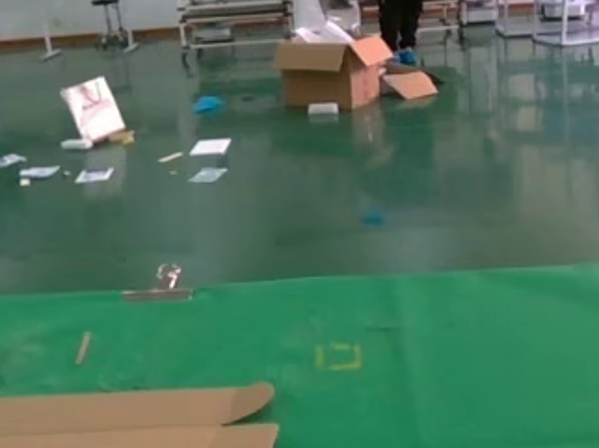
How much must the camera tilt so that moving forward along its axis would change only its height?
69°.
